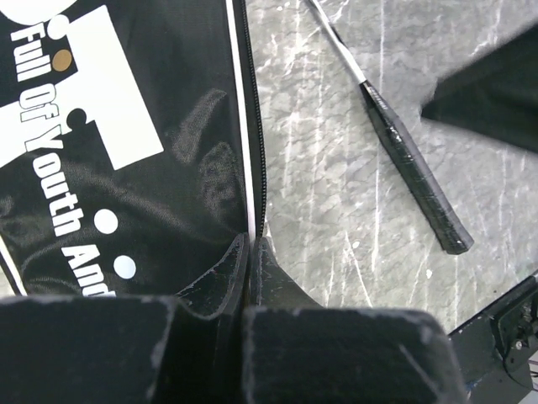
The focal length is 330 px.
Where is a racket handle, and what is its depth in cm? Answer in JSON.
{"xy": [455, 239], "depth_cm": 34.6}
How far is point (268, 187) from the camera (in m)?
0.274
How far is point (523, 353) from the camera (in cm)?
40.4
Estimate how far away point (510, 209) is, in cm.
43.5
